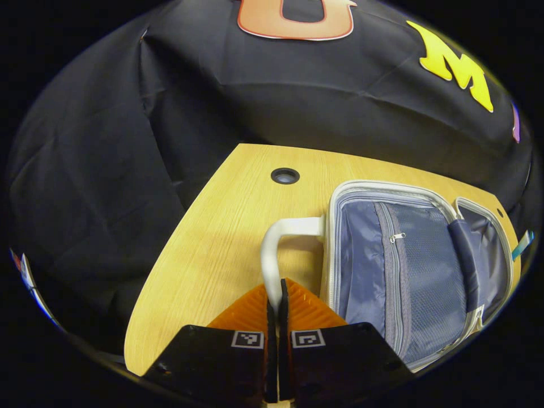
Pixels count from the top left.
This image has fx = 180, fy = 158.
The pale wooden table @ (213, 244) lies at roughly 20.0cm from the camera.
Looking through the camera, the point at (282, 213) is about 24.4cm away.
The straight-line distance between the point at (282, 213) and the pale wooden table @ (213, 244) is 10.2cm.
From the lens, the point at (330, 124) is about 36.0cm away.
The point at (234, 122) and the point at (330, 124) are 22.6cm apart.
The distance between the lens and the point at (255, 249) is 19.6cm.
